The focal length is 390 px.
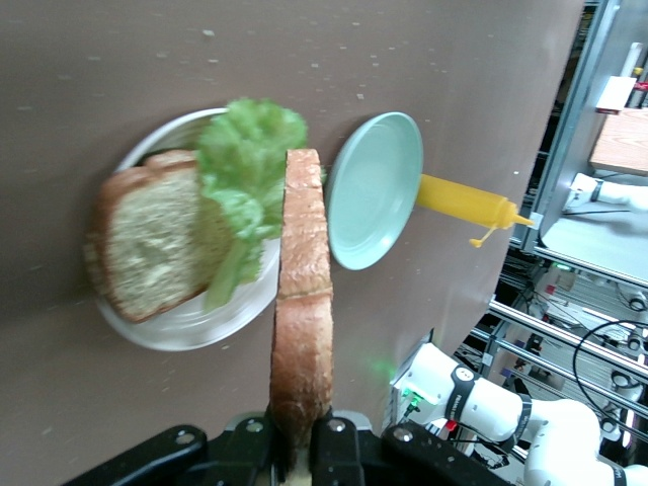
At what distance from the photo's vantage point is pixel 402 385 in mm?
934

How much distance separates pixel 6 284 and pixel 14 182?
0.203 ft

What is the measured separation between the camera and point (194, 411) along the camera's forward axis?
40.4cm

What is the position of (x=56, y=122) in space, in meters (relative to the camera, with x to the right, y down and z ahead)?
(-0.156, -0.072, 0.223)

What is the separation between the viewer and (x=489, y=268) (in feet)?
4.358

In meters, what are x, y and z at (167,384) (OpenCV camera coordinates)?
(-0.148, 0.127, 0.362)

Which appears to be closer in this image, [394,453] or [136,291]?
[394,453]

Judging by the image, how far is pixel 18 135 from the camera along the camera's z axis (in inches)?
8.35

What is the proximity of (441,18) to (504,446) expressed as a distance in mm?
857

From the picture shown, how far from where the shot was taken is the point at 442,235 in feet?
2.697

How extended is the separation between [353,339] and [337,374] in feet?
0.206

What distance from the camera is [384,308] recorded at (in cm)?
70.9

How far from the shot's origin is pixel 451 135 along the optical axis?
26.46 inches

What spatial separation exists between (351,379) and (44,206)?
0.582 m

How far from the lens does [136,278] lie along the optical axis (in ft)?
0.823

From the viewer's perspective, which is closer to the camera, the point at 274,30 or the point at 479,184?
the point at 274,30

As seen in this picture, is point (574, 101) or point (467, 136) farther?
point (574, 101)

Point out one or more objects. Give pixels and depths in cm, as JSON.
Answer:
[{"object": "plate", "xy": [172, 328], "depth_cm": 32.1}, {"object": "lettuce", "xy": [243, 172], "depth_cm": 28.7}]
